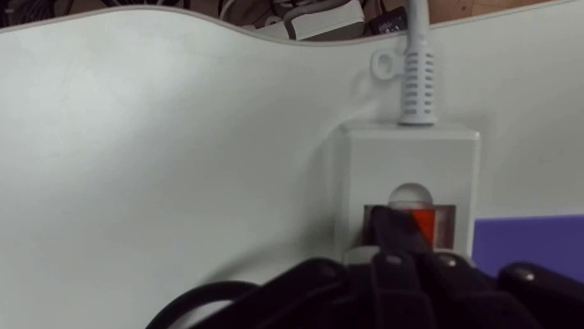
The depth of the long white power strip seen at x=374, y=166 is 164 mm.
The camera is separated from the spot at pixel x=346, y=102 by 199 mm.
The spot at pixel x=21, y=124 has a depth from the camera of 198 mm.
The camera is separated from the spot at pixel x=205, y=109 by 198 mm.
Relative to the camera, the spot at pixel x=183, y=17 sits at a depth of 192 mm.
